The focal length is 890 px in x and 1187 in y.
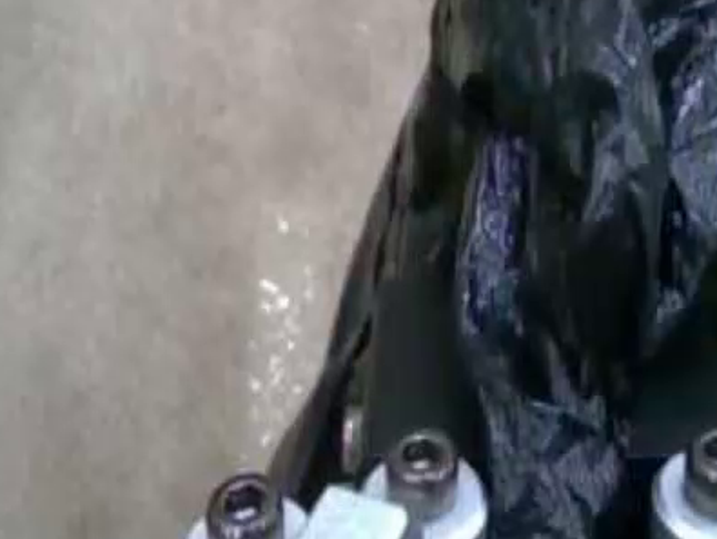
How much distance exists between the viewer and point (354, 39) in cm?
57.7

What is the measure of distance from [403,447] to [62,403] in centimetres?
38.0

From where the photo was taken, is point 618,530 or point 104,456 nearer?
point 618,530

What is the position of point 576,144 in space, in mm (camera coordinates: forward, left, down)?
(99, -25, -11)

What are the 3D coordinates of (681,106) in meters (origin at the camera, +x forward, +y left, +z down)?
(0.105, -0.040, -0.015)

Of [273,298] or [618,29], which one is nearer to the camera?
[618,29]

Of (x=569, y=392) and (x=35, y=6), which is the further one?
(x=35, y=6)

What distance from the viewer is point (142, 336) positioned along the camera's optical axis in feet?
1.537

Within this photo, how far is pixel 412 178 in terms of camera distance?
0.126 metres

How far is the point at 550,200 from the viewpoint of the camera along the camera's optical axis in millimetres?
101

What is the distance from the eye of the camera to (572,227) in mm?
97

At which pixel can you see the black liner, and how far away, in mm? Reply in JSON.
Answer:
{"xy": [676, 35], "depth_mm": 108}

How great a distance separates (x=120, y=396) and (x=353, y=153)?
0.578 feet

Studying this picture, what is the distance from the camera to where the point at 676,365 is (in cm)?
10.2

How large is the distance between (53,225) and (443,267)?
401 mm

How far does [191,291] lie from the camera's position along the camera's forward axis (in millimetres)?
484

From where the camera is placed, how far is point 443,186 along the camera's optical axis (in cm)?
11.9
